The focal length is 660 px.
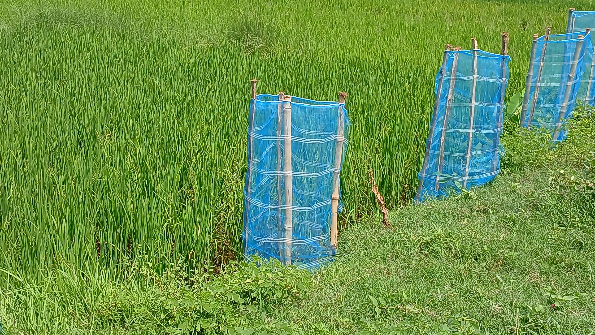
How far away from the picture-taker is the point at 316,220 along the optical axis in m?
4.01

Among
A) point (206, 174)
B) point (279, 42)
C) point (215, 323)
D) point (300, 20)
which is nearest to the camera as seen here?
point (215, 323)

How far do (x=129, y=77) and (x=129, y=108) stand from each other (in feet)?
3.85

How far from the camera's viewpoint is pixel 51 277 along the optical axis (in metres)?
3.20

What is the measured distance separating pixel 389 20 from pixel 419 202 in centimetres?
764

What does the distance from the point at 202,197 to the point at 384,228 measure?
4.45 ft

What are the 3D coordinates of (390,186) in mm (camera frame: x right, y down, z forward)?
(733, 144, 5222)

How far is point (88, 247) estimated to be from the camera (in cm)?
345

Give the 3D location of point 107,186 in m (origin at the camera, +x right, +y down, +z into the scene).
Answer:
(-1.09, 0.11, 3.78)

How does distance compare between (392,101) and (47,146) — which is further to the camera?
(392,101)

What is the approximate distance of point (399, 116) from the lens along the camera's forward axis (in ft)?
18.6

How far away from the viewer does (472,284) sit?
3.67 meters

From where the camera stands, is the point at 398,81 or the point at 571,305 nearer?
the point at 571,305

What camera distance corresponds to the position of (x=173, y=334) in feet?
9.99

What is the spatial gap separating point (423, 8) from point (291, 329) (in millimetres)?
12476

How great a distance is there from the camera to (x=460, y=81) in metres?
5.12

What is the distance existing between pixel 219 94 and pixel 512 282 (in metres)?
2.90

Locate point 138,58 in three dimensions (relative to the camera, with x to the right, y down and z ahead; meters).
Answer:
(-1.70, -1.17, 6.93)

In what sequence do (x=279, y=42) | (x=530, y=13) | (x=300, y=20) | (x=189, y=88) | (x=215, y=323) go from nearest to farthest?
(x=215, y=323) → (x=189, y=88) → (x=279, y=42) → (x=300, y=20) → (x=530, y=13)

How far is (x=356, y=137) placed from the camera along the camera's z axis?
500 centimetres

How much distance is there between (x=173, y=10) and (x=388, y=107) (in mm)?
6654

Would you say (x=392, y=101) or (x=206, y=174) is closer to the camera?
(x=206, y=174)

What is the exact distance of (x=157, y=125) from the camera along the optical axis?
4.58 meters
